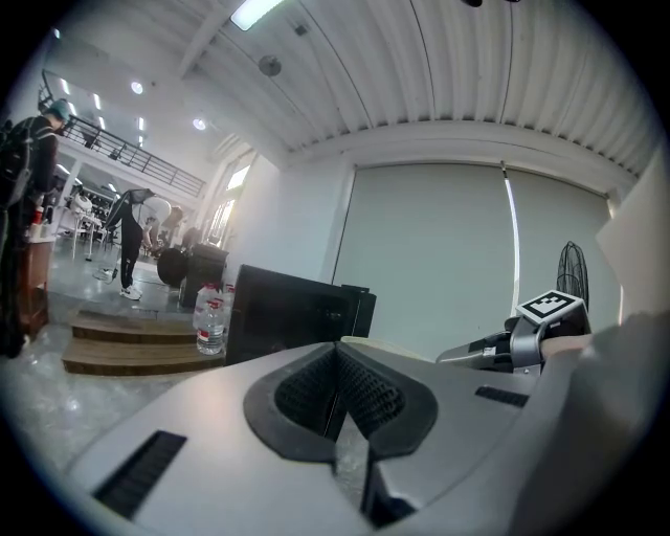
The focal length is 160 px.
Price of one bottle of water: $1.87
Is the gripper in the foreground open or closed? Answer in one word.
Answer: Open
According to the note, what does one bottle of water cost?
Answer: $1.87
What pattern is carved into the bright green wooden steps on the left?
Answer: The wooden steps on the left are brown, not bright green.
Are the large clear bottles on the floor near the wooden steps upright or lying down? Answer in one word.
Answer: Upright
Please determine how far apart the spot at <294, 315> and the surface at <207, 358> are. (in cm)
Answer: around 154 cm
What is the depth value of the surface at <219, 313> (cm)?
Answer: around 139 cm
